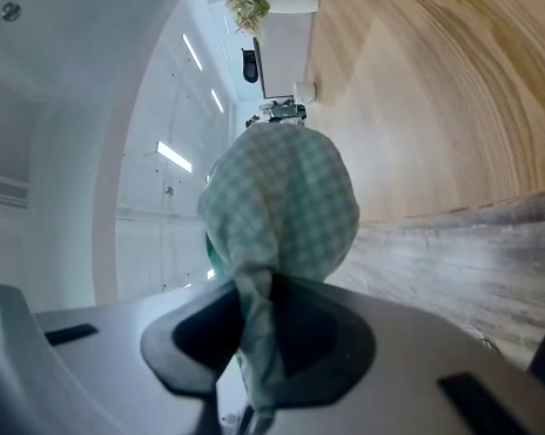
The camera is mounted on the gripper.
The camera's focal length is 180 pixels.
The picture puts the point at (112, 148) at a depth of 37.2 inches.
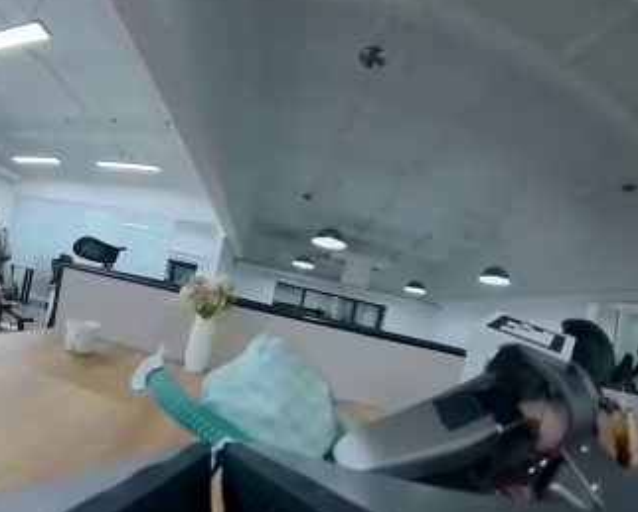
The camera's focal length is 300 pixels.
The picture puts the point at (299, 36) at a depth of 101.0 inches.
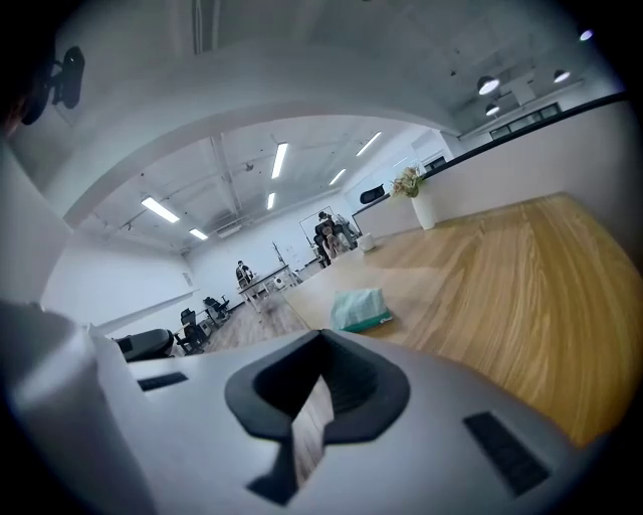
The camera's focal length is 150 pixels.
The picture puts the point at (270, 319) at a depth of 105.1 inches.
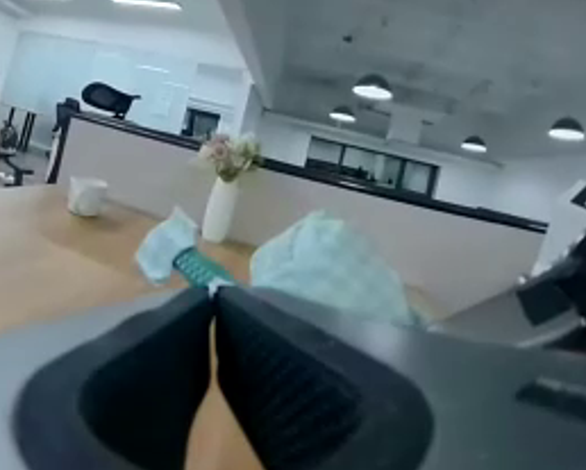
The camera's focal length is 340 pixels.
The picture puts the point at (223, 71) at a depth of 192.8 inches.
